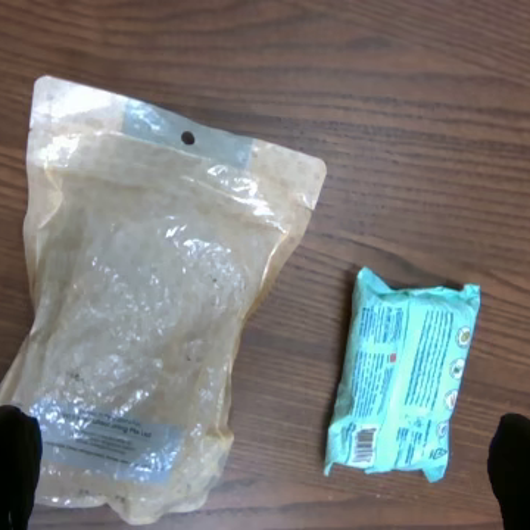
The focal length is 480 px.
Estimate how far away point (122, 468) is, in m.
0.253
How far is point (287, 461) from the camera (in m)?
0.302
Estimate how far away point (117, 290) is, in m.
0.243
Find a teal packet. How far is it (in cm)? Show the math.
Position in the image: (412, 323)
Edge pixels: (344, 369), (457, 390)
Size in the image = sqrt((457 - 344)^2 + (390 - 369)^2) = 115 px
True size ≈ 7.0 cm
Depth = focal length * true size / size in the image = 480 * 7.0 / 115 = 29.2 cm
